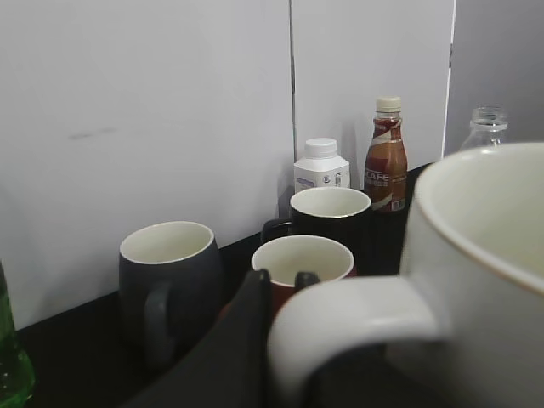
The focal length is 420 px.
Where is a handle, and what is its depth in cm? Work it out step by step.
Pixel: (159, 342)
Endpoints: (159, 284), (159, 369)
Span in the image = 369 - 284 = 85 px
Actual span: about 5.9 cm
Distance from the camera = focal length * actual span / span in the image = 420 * 5.9 / 85 = 29.2 cm
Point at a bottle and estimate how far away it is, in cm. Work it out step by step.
Pixel: (386, 166)
Endpoints: (385, 97), (385, 212)
Span in the image = 212 - 97 = 115 px
Actual span: about 15.6 cm
Distance from the camera = focal length * actual span / span in the image = 420 * 15.6 / 115 = 57.0 cm
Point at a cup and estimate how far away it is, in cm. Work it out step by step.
Pixel: (171, 269)
Endpoints: (119, 300), (221, 288)
Span in the image = sqrt((221 - 119)^2 + (300 - 288)^2) = 103 px
Actual span: about 8.2 cm
Distance from the camera = focal length * actual span / span in the image = 420 * 8.2 / 103 = 33.4 cm
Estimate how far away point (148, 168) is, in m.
0.432
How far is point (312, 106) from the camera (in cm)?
57.0
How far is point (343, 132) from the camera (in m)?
0.625
